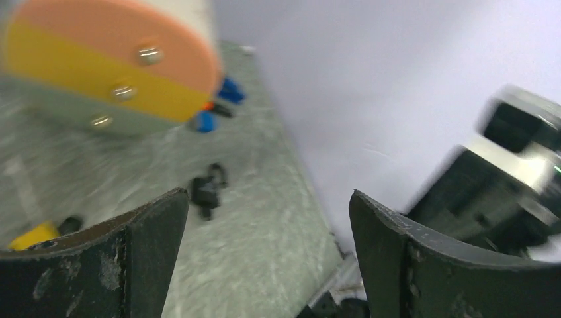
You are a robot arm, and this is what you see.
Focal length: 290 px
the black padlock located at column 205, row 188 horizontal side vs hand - Left
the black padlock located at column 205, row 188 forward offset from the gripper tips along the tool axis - 21.1 cm
